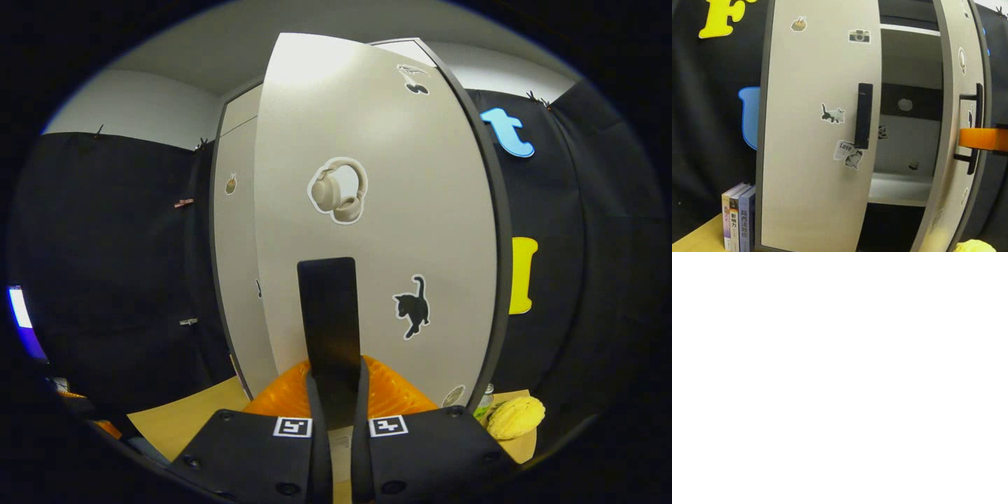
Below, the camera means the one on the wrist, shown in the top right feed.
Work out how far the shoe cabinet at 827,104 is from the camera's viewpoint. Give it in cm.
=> Roughly 50.1 centimeters.
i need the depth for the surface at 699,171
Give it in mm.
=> Roughly 918 millimeters.
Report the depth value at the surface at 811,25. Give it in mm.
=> Roughly 499 millimeters.
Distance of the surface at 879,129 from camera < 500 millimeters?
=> No.
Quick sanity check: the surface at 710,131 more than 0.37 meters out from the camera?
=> Yes.
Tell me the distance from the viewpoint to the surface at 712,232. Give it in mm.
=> Roughly 719 millimeters.
